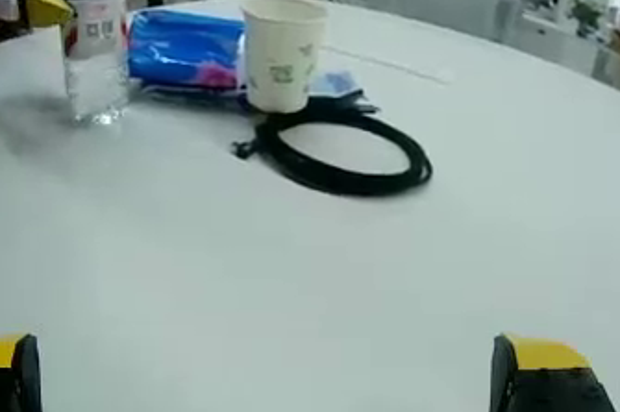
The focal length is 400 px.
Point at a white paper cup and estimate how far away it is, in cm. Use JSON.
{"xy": [285, 26], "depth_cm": 27.6}
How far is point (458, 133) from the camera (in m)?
0.371
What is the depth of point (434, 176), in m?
0.293
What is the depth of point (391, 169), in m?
0.293
